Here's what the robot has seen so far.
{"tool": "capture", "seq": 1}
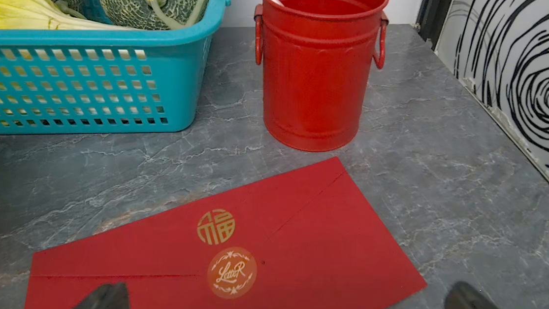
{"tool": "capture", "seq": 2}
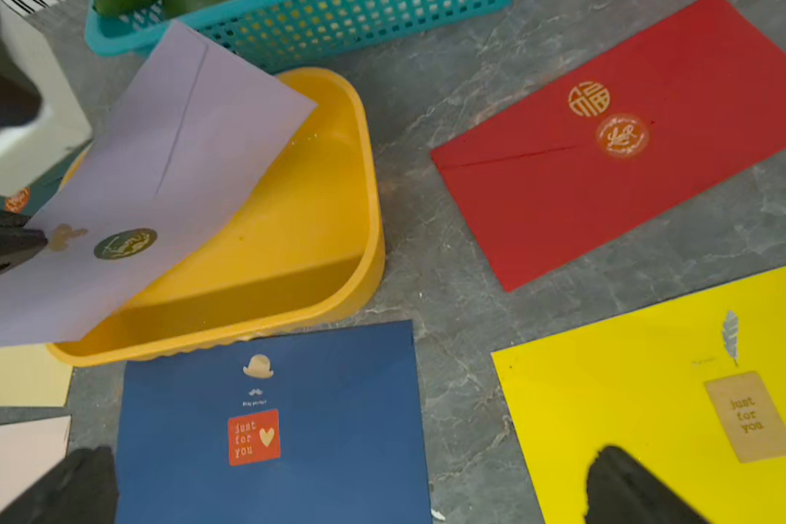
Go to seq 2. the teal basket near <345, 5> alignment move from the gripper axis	Left: 0.7 centimetres, then up: 4.1 centimetres
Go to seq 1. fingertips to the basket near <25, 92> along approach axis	16.2 centimetres
